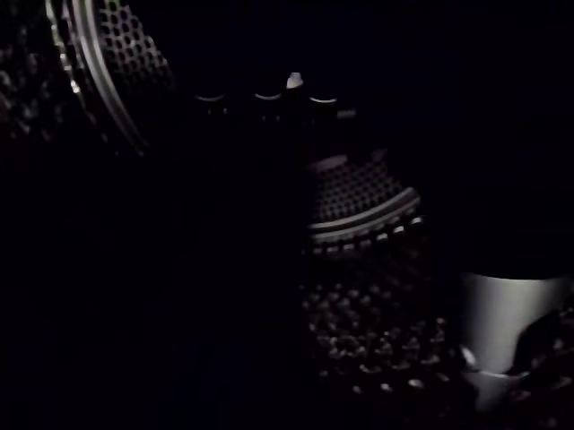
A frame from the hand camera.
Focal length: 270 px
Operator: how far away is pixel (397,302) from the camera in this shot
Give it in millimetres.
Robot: Roughly 117mm
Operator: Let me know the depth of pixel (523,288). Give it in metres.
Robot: Roughly 0.071m
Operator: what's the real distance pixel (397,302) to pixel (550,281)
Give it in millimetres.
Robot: Roughly 55mm
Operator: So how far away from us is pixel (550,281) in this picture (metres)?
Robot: Roughly 0.069m
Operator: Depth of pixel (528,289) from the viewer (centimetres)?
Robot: Roughly 7.1cm
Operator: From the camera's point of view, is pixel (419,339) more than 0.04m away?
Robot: Yes
